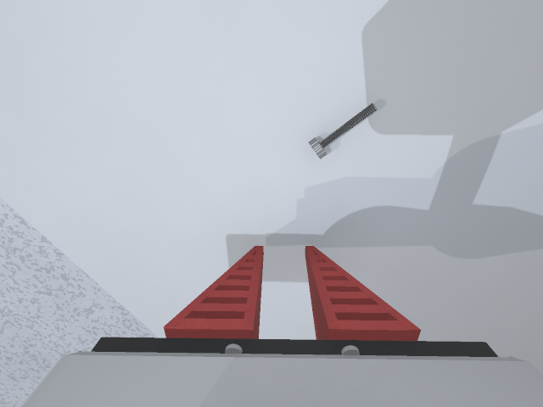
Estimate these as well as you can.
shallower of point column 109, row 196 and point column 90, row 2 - Point column 90, row 2
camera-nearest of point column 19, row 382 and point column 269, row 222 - Point column 269, row 222
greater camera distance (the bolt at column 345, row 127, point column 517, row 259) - Point column 517, row 259
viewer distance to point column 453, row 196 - 124 mm
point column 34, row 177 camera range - 132 mm
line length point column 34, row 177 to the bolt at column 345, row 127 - 163 mm
